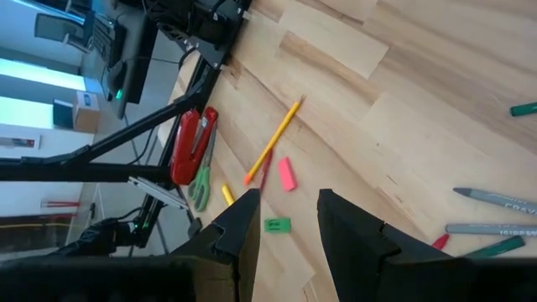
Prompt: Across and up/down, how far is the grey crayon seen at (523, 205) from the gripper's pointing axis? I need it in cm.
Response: right: 19.4 cm and down: 5.9 cm

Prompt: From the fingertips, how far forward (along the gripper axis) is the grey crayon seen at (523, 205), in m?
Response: approx. 0.091 m

